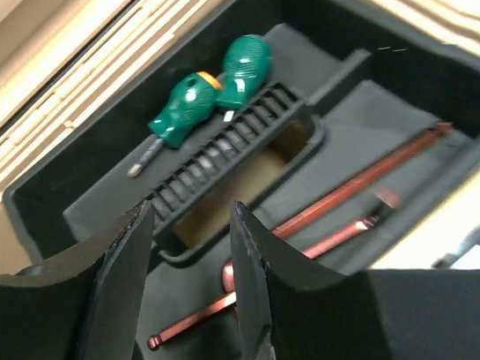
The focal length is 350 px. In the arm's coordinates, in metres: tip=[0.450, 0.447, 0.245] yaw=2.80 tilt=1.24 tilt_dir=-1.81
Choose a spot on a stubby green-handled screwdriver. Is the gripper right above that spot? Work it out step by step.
Stubby green-handled screwdriver: pixel (190, 106)
Going straight down, the gripper lands at: (237, 239)
Gap right in the image ≈ -0.029 m
Gap up in the image ≈ 0.097 m
Image right, in the arm's axes = (cos(yaw), sin(yaw)) = (cos(2.80), sin(2.80)) = (-0.942, 0.335)
Image up, in the arm's axes = (-sin(yaw), cos(yaw)) = (-0.335, -0.942)
Move = gap right · image right + gap up · image up = -0.029 · (-0.942, 0.335) + 0.097 · (-0.335, -0.942) = (-0.005, -0.101) m
Goal = tip + move = (0.450, 0.447) + (-0.005, -0.101) = (0.445, 0.346) m
Distance to move = √((-0.005)² + (-0.101)²) = 0.101 m
Lined up (within 0.02 m)? 0.101 ≥ 0.02, so no
